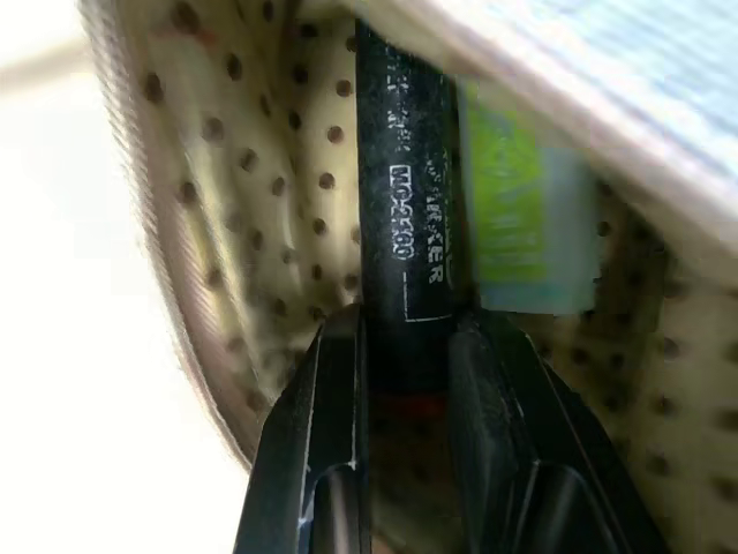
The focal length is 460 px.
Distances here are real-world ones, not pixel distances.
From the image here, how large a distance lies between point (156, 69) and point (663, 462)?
0.101m

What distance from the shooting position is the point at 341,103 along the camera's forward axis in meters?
0.097

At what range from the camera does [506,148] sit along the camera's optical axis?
0.085 m

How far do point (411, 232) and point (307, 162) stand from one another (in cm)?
3.1

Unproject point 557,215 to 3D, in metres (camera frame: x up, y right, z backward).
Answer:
(0.012, 0.039, -0.090)

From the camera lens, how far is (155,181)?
0.209 ft

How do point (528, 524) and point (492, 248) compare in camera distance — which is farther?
point (492, 248)

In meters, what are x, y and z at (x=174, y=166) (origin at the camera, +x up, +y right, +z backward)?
(0.016, -0.028, -0.067)

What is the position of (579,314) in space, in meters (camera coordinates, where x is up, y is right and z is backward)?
(-0.008, 0.047, -0.098)

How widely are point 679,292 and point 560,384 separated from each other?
0.028m

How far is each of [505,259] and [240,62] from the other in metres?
0.063

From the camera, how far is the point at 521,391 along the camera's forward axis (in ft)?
0.215

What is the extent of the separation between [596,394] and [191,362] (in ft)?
0.263

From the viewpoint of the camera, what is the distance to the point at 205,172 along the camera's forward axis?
7.5 cm

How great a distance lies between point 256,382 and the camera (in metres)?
0.083

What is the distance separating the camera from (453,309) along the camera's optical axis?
9.0 centimetres

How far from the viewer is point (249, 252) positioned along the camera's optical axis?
87 mm

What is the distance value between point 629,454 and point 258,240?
3.15 inches

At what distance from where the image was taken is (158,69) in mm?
63

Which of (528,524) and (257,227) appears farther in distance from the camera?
(257,227)

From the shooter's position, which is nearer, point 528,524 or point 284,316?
point 528,524
